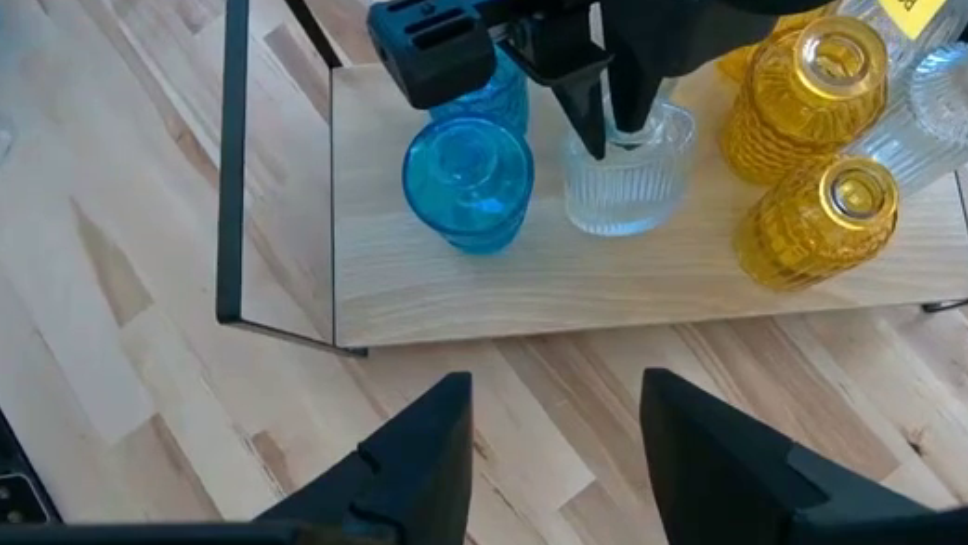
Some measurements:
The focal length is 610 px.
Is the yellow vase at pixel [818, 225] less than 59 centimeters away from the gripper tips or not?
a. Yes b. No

a

